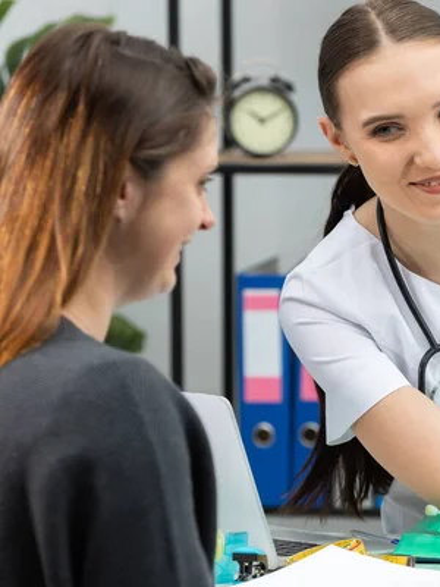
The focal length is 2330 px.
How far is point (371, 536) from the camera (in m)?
2.80
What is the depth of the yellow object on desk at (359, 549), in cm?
266.8
